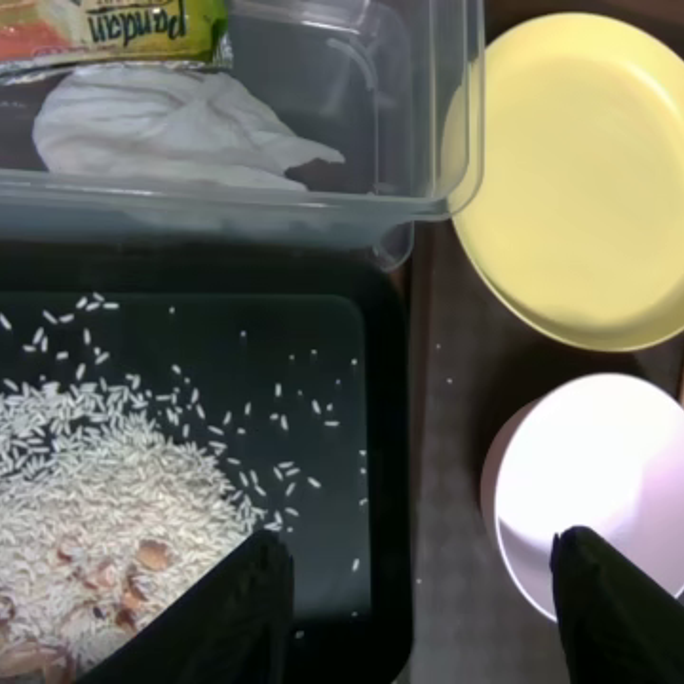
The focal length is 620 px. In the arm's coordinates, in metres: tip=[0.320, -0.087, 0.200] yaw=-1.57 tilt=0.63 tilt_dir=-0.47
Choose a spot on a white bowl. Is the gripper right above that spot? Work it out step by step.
White bowl: at (597, 458)
Where the gripper would land: (274, 453)
Offset right in the picture ~ 0.172 m
Offset up in the picture ~ -0.005 m
Picture right, in the arm's axes = (cos(yaw), sin(yaw)) = (cos(-1.57), sin(-1.57)) = (0.001, -1.000)
Picture up, in the arm's axes = (-sin(yaw), cos(yaw)) = (1.000, 0.001)
Move = offset right * picture right + offset up * picture up = 0.172 * (0.001, -1.000) + (-0.005) * (1.000, 0.001) = (-0.005, -0.172) m
Goal = tip + move = (0.320, -0.087) + (-0.005, -0.172) = (0.315, -0.259) m
Distance to move = sqrt((-0.005)**2 + (-0.172)**2) = 0.172 m
Lined up (within 0.02 m)? 0.172 >= 0.02, so no
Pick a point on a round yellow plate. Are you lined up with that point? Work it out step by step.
Round yellow plate: at (597, 225)
Where the gripper would land: (274, 453)
Offset right in the picture ~ 0.175 m
Offset up in the picture ~ 0.126 m
Picture right, in the arm's axes = (cos(yaw), sin(yaw)) = (cos(-1.57), sin(-1.57)) = (0.001, -1.000)
Picture up, in the arm's axes = (-sin(yaw), cos(yaw)) = (1.000, 0.001)
Move = offset right * picture right + offset up * picture up = 0.175 * (0.001, -1.000) + 0.126 * (1.000, 0.001) = (0.126, -0.175) m
Goal = tip + move = (0.320, -0.087) + (0.126, -0.175) = (0.446, -0.262) m
Distance to move = sqrt(0.126**2 + (-0.175)**2) = 0.216 m
Lined up (within 0.02 m)? 0.216 >= 0.02, so no
